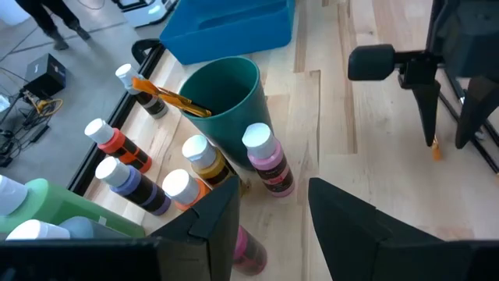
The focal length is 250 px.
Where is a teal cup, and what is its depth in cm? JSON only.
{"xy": [222, 87], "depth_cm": 28.7}
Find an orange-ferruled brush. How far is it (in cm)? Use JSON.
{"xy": [144, 86], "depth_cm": 21.1}
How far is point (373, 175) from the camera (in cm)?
27.1
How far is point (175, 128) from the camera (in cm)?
41.8
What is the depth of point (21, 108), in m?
2.713
